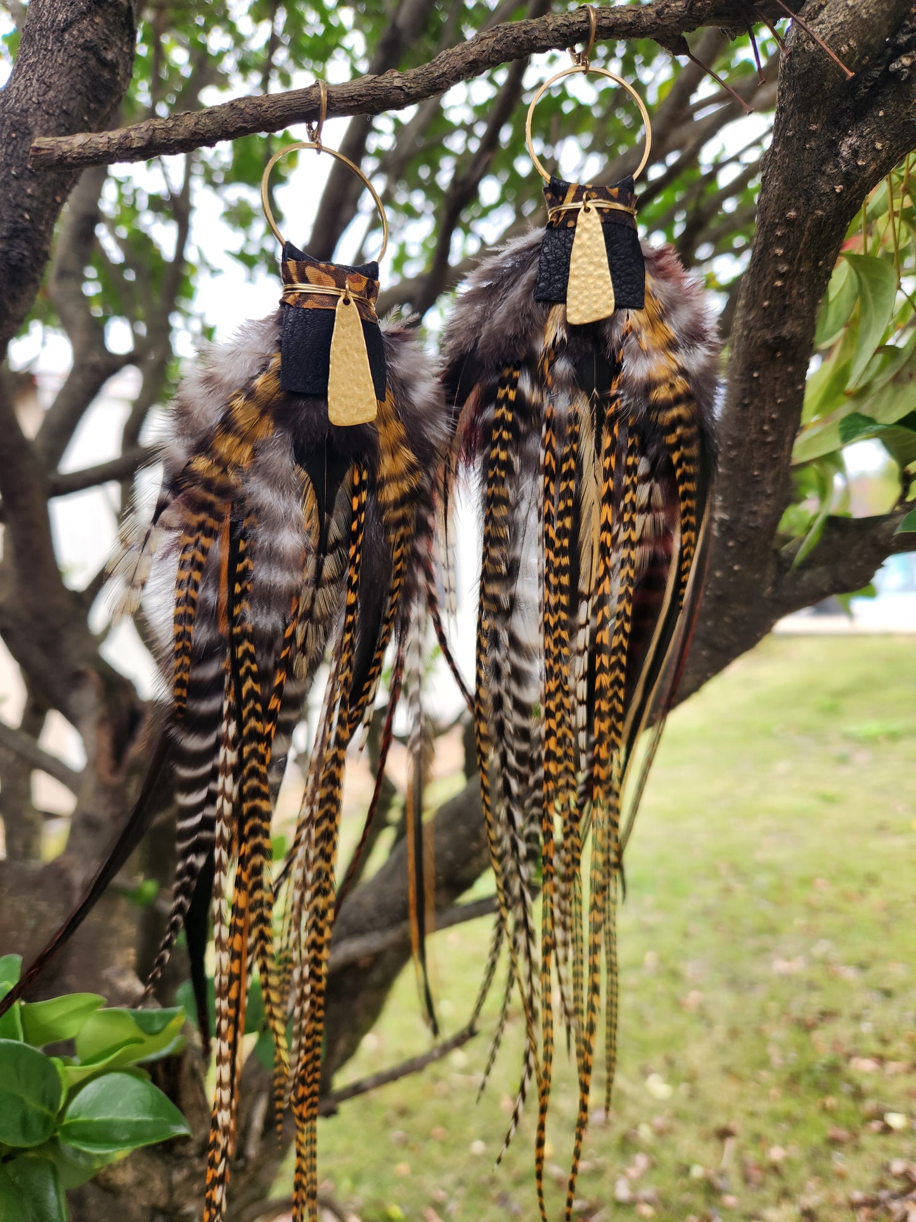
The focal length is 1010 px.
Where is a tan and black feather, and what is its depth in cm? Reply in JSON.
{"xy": [590, 599], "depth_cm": 24.3}
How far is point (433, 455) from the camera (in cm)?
24.7
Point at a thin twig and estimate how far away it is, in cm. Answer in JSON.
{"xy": [393, 1072], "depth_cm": 38.5}
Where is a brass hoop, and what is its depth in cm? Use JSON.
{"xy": [582, 72], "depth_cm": 23.5}
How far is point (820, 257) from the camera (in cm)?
23.2
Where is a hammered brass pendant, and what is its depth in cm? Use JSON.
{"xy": [349, 369], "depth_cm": 22.3}
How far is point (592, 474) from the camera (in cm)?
24.3
